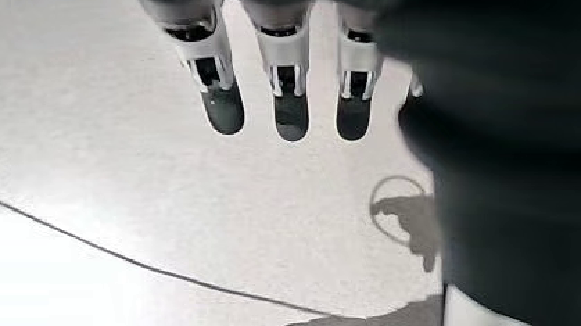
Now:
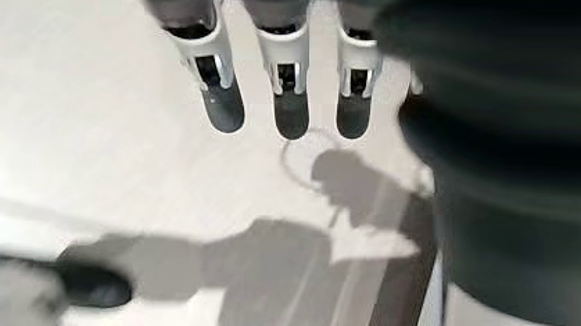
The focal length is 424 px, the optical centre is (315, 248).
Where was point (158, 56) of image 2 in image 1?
[343, 152]
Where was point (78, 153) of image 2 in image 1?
[279, 246]
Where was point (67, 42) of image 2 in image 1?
[271, 151]
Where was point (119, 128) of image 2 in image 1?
[312, 220]
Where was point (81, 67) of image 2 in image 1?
[282, 170]
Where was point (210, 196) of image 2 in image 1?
[390, 278]
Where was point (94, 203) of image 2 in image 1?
[293, 290]
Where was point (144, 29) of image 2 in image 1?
[331, 131]
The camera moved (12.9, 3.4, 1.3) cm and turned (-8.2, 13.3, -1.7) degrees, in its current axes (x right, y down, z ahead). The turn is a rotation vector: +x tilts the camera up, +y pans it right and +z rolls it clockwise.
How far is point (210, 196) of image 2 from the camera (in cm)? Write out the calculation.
Same point in image 1: (390, 278)
Lens distortion: small
Without the rotation = (390, 278) rotated by (8.2, -13.3, 1.7) degrees = (291, 218)
Disparity in x = 291 - 210 = 81 px
Pixels from centre = 291 - 315 = -24 px
Depth = (focal length · move right - pixels from centre · move ahead) / disparity = (424 · 12.9 - (-24) · 1.3) / 81 = (5469.6 - (-31.2)) / 81 = 5500.8 / 81 = 67.9 cm
